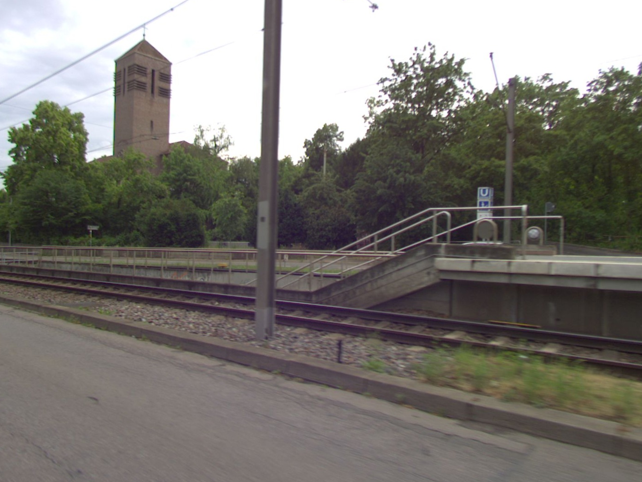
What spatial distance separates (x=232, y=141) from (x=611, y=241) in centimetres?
4664

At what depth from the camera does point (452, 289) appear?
9.07 meters

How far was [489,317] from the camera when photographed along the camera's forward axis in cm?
866

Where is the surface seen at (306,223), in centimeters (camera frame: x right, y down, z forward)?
(-126, -135, 3689)

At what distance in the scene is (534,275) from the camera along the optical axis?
7657 millimetres

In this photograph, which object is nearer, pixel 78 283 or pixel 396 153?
pixel 78 283

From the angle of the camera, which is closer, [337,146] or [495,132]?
[495,132]

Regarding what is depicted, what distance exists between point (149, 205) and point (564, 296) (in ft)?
150

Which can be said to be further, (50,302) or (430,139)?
(430,139)

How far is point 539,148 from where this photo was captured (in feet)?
104

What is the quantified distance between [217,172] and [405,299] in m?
49.3

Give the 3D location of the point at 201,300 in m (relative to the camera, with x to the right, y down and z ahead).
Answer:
(-2.95, 1.42, 11.12)

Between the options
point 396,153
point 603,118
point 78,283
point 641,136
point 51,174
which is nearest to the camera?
point 78,283

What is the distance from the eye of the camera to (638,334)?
7.38m

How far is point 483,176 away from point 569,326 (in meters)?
23.6

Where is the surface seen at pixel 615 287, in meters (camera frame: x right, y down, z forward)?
(4.26, 0.65, 7.07)

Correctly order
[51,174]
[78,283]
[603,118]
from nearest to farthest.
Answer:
1. [78,283]
2. [603,118]
3. [51,174]

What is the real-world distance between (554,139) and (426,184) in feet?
29.9

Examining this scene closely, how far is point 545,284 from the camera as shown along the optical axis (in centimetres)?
761

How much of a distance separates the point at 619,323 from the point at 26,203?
52.9 meters

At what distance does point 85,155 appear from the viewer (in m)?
53.9

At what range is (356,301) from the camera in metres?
9.77

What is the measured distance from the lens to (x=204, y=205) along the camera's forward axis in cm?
6510
